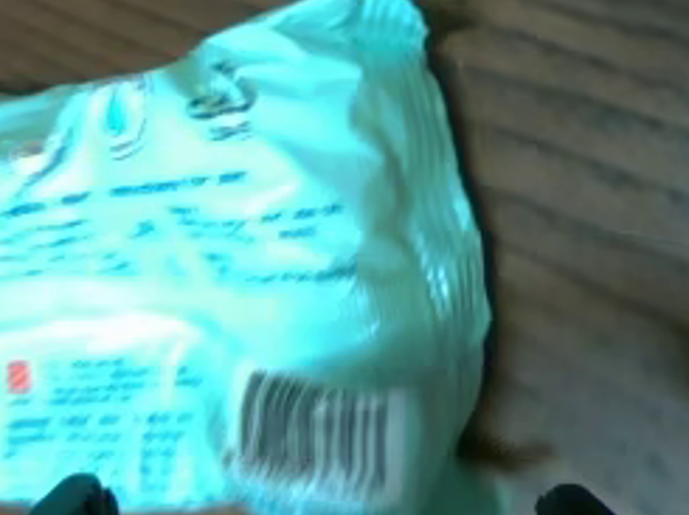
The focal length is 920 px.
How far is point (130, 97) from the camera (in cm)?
12.0
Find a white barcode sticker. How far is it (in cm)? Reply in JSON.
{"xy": [316, 434], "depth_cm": 11.9}
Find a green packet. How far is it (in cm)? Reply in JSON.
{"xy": [147, 263], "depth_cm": 12.8}
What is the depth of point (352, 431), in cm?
11.6
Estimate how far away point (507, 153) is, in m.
0.12
